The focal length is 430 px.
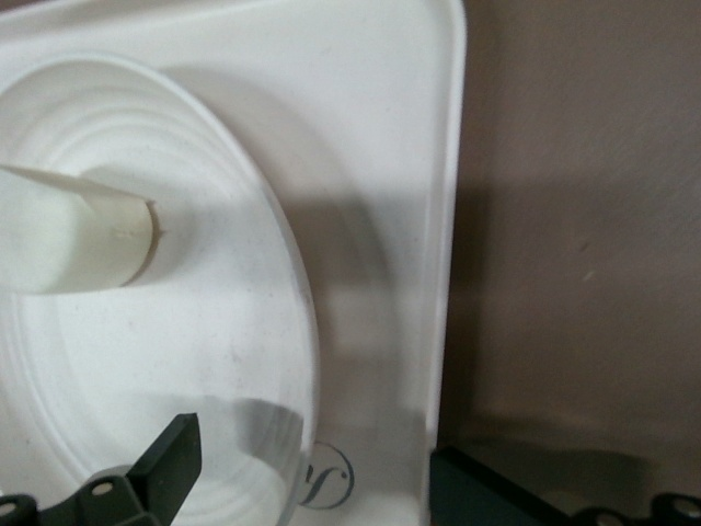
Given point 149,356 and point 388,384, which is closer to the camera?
point 388,384

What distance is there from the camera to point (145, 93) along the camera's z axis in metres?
0.153

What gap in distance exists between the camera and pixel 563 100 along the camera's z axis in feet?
0.349

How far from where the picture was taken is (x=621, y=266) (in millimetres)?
105

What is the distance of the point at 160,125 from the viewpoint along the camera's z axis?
0.515 ft

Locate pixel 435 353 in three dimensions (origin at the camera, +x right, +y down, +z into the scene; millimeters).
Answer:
(24, 26, 126)

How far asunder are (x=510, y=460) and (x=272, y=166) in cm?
11.9

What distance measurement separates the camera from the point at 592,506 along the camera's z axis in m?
0.091

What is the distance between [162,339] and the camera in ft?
0.556

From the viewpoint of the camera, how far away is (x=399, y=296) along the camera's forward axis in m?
0.131

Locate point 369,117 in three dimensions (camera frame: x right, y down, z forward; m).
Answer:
(0.005, -0.044, 0.128)

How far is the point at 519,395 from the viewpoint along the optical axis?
11.8 centimetres

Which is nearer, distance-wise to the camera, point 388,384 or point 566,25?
point 566,25

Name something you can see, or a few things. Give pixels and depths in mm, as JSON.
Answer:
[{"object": "bun", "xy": [71, 247], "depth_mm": 136}, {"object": "plate", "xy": [165, 362], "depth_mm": 170}, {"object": "tray", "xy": [372, 166], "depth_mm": 129}]

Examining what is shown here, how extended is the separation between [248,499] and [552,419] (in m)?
0.114

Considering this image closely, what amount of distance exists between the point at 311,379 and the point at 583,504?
0.081 meters

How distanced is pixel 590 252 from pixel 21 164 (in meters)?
0.225
